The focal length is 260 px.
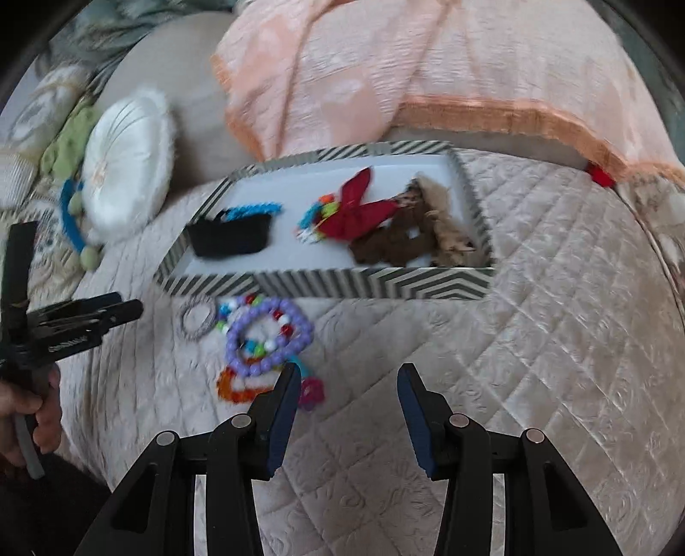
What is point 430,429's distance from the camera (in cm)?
7.3

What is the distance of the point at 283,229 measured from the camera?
283mm

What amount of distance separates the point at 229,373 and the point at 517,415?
206 mm

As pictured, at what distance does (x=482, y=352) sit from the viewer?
0.161 m

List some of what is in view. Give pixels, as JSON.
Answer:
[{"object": "orange bracelet", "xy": [238, 386]}, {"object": "silver bangle", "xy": [198, 318]}, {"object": "purple bead bracelet", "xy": [269, 338]}]

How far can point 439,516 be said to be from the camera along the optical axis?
0.104m

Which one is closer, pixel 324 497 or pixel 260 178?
pixel 324 497

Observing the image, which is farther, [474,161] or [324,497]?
[474,161]

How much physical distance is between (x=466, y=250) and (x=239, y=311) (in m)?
0.194

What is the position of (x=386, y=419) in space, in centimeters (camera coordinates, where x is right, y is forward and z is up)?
(2.5, 14.8, -7.0)

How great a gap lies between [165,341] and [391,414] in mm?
234

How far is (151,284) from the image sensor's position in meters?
0.305

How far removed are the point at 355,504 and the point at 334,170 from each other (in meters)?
0.375

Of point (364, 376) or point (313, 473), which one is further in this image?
point (364, 376)

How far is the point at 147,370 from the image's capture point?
21.0 centimetres

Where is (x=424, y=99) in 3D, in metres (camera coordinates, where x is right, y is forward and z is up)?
(0.116, 0.283, 0.295)

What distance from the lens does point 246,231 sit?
250 mm

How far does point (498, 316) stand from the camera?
17.3cm
